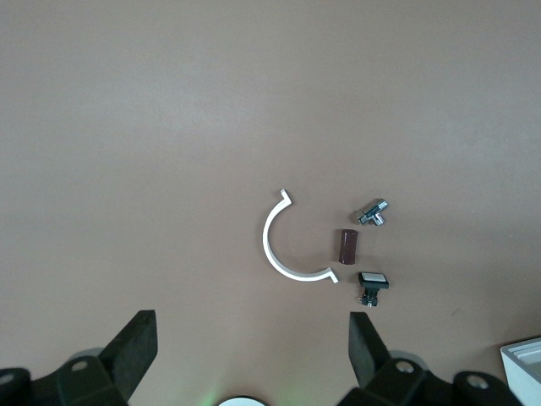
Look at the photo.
Query: does the camera sit more than 1000 mm from the spot at pixel (91, 271)
Return JSON.
Result: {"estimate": false}
Query: Range to the spot at pixel (331, 244), in millimetres? Return JSON.
Result: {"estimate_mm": 624}
Query: What depth would a depth sensor at the camera report for the spot at pixel (178, 21), in millimetres? Return JSON.
Result: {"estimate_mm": 573}
Query: How much distance separates the camera from the spot at pixel (19, 261), in millimetres? Return JSON.
Result: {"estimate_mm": 657}
Query: distance between the spot at pixel (91, 271) and the spot at pixel (510, 157), in millimetres? Return JSON.
Result: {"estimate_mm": 824}
Query: Estimate the distance from the camera to the spot at pixel (510, 157). [millimetres] Return JSON.
Result: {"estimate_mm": 584}
